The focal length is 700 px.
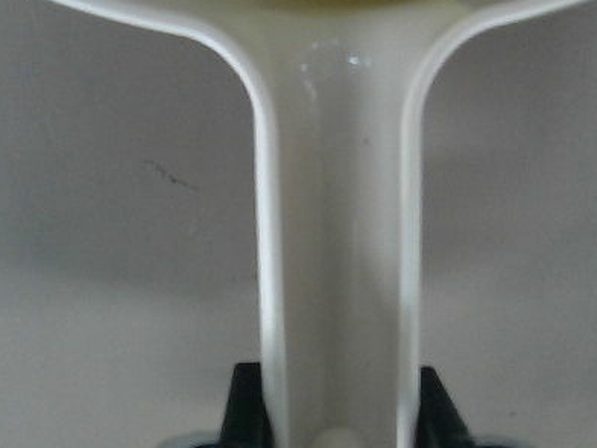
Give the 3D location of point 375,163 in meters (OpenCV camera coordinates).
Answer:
(0.015, -0.011, 0.133)

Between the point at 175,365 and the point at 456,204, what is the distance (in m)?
0.09

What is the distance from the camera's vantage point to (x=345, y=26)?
135 millimetres

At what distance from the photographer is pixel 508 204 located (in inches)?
7.81

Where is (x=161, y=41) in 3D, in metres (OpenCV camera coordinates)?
(-0.036, -0.047, 0.185)

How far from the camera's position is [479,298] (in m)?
0.20

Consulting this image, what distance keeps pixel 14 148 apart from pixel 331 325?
104 mm

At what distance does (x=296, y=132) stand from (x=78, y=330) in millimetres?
102

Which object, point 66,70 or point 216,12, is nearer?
point 216,12

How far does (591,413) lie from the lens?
21.1 cm

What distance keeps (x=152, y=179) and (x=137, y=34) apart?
0.04 metres

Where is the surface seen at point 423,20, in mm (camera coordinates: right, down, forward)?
(23, -37, 130)

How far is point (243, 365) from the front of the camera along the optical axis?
5.69 inches

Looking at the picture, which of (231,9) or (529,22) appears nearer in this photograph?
(231,9)

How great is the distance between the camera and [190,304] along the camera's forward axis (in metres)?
0.20

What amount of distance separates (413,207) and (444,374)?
93 millimetres

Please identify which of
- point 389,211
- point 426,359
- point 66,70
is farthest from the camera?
point 426,359

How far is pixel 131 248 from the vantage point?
7.66 inches

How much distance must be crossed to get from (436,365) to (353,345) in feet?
0.26

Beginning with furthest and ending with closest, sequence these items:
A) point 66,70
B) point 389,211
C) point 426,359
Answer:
point 426,359
point 66,70
point 389,211

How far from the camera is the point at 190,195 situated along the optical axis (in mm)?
193

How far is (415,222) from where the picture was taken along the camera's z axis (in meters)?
0.13
